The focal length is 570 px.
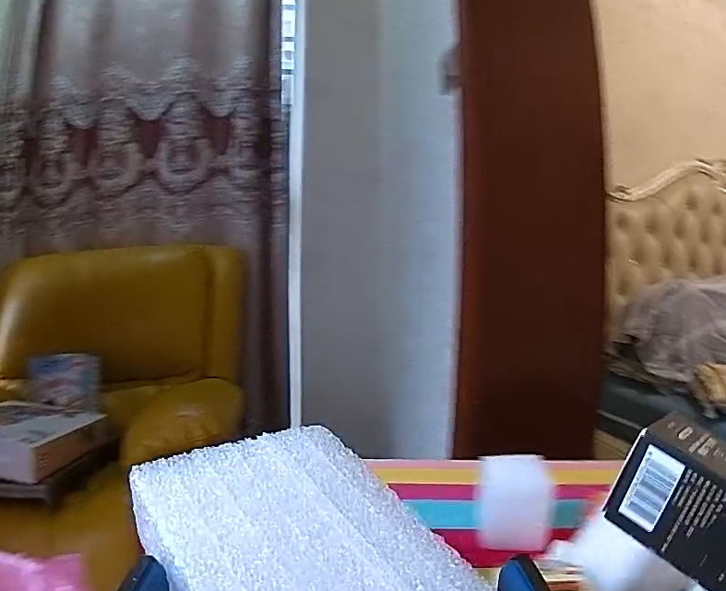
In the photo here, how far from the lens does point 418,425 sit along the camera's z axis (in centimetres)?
123.9

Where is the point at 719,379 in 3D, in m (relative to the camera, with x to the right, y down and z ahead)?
(1.042, 0.190, 1.416)

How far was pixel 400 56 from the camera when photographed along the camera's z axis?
4.714 feet

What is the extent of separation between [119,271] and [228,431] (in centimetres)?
74.4

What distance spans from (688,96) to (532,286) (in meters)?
2.133

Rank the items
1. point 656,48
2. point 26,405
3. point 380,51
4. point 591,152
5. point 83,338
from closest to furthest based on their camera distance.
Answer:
point 591,152 → point 26,405 → point 83,338 → point 380,51 → point 656,48

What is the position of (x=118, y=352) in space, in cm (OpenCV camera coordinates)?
(-70.1, 14.2, 152.8)

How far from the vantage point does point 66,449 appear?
103.5 cm

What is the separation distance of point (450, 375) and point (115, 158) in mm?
1471

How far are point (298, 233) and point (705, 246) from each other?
1.765m

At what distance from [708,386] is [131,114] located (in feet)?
6.756

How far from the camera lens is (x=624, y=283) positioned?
2134 millimetres

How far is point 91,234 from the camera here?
72.35 inches

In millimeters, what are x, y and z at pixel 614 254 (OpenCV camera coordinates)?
(1006, -203, 2137)

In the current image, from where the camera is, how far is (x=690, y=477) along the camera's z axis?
157 mm

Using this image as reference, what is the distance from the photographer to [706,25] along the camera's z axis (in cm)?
234.9

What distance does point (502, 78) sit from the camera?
0.919 m

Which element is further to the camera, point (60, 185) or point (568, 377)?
point (60, 185)

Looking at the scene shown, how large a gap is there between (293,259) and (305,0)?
887mm

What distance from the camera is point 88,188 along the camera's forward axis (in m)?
1.835

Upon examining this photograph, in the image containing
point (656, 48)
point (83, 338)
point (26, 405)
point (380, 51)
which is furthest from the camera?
point (656, 48)

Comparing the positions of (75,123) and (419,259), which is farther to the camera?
(75,123)

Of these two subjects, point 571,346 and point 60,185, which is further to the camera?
point 60,185
